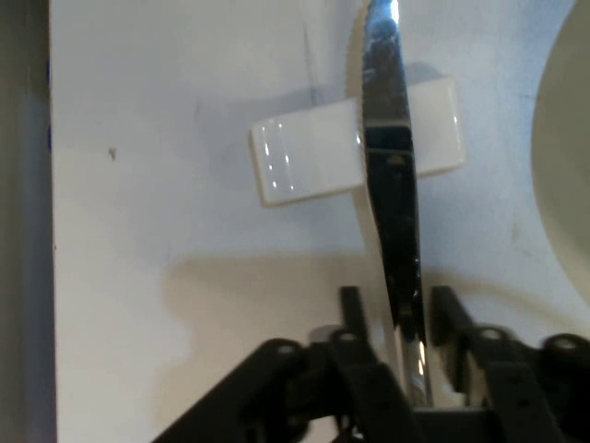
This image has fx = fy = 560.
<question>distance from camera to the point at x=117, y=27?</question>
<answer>22.0 centimetres.</answer>
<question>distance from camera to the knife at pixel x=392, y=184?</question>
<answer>19.1 centimetres.</answer>
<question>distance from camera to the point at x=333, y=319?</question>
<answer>21.1 centimetres.</answer>
